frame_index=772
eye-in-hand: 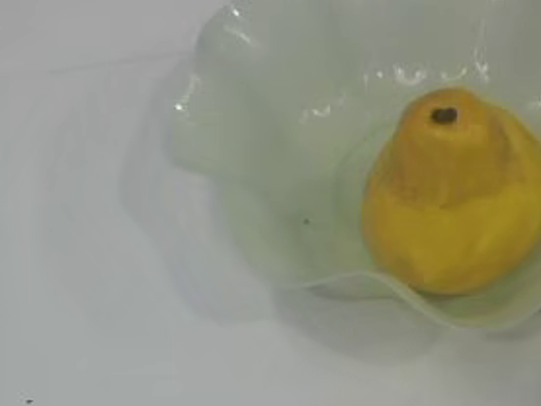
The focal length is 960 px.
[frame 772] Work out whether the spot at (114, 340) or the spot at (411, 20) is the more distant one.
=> Given the spot at (114, 340) and the spot at (411, 20), the farther one from the lens is the spot at (411, 20).
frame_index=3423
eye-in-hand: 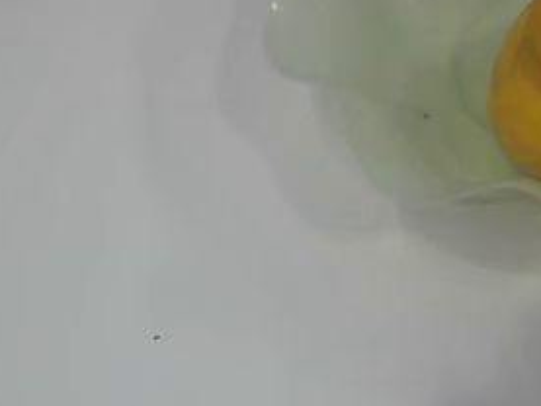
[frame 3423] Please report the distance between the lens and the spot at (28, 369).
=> Along the camera's viewing axis, the spot at (28, 369) is 35 cm out.
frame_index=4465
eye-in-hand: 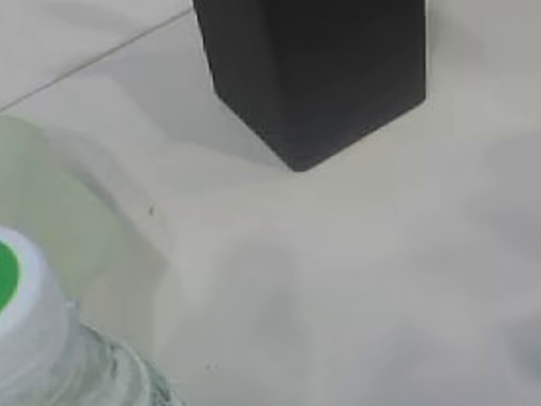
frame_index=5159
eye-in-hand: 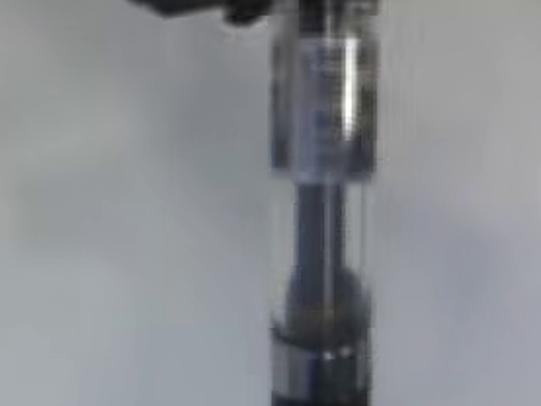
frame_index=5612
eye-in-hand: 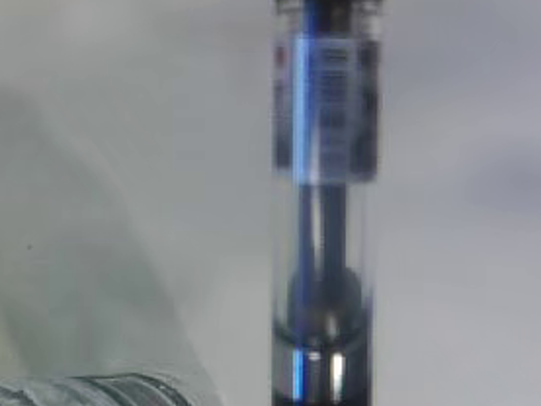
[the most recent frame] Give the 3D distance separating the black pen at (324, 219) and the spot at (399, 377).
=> In the real scene, the black pen at (324, 219) and the spot at (399, 377) are separated by 24 cm, point to point.
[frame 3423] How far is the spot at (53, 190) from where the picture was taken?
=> In camera coordinates, the spot at (53, 190) has a depth of 39 cm.
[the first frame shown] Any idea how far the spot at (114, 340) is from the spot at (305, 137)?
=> distance from the spot at (114, 340) to the spot at (305, 137) is roughly 13 cm
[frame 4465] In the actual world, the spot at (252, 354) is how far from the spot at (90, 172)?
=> The real-world distance between the spot at (252, 354) and the spot at (90, 172) is approximately 13 cm.
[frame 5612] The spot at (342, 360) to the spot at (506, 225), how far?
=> The vector from the spot at (342, 360) to the spot at (506, 225) has a length of 24 cm.
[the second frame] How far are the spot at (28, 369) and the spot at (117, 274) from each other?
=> From the spot at (28, 369) to the spot at (117, 274) it is 5 cm.
